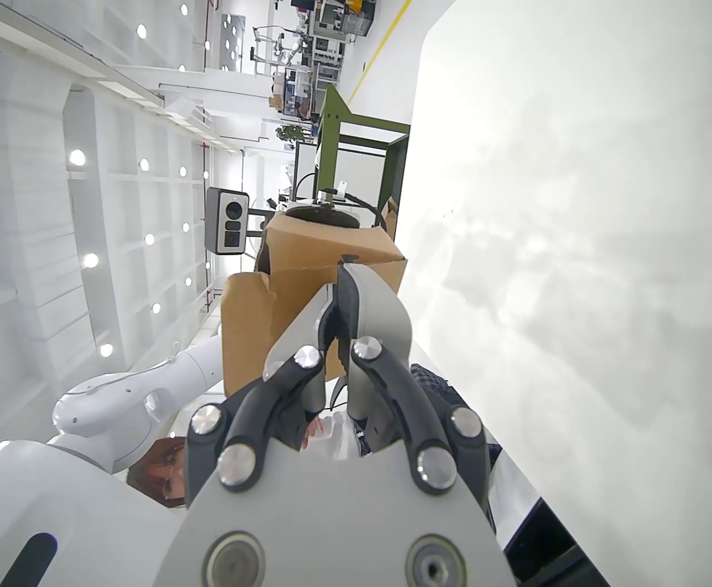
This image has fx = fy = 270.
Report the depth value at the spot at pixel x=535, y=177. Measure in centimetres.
26.4 centimetres
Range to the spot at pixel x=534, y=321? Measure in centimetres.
26.6 centimetres
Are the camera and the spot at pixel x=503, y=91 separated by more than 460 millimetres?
no
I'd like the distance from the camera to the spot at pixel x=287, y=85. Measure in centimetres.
426.8 centimetres
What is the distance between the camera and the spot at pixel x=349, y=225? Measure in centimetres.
20.7 centimetres
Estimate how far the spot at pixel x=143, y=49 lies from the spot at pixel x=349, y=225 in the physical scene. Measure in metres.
5.923 metres
